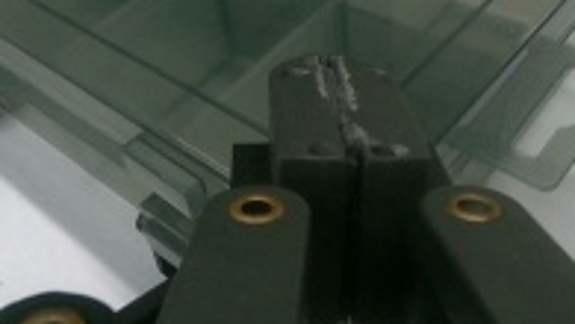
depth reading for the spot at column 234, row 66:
20.6 cm
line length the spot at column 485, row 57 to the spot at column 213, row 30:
8.7 cm
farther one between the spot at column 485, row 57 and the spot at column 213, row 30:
The spot at column 213, row 30
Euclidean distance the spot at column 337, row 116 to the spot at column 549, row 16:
8.2 cm
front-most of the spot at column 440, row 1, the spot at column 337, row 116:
The spot at column 337, row 116
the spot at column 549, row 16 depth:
15.1 cm
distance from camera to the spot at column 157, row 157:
13.5 cm
